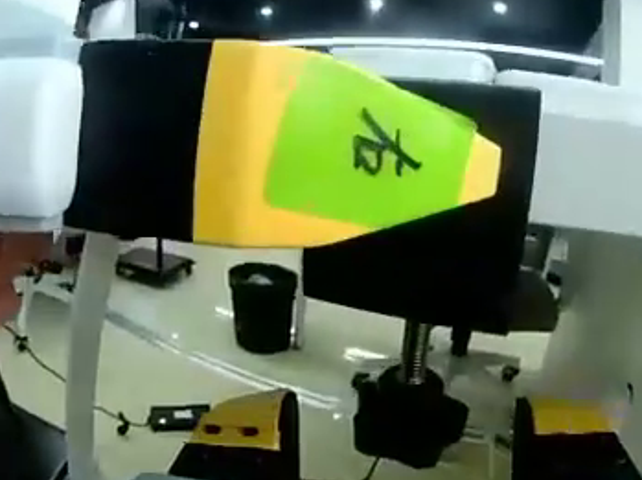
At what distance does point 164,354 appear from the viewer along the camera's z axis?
1.332 meters

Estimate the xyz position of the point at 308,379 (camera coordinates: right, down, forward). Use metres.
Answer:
(-0.060, 0.479, 1.281)

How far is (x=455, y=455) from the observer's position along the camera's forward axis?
0.893 meters

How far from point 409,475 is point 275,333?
0.757m

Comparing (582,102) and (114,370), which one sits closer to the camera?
(582,102)

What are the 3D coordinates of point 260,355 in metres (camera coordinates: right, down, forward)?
(-0.242, 0.435, 1.420)

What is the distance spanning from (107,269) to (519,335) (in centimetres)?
170.3

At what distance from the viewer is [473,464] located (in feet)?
2.787

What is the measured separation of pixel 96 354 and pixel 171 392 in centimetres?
62.2

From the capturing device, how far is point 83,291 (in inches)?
21.03

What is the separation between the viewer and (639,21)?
73.87 inches

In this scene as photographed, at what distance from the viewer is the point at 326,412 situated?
1.098 meters

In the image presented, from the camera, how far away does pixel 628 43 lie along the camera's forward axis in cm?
197.0

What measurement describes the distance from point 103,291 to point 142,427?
59.6 centimetres

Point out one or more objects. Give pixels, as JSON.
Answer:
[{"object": "fixture", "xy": [420, 245]}]

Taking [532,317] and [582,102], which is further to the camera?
[532,317]

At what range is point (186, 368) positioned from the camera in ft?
4.163
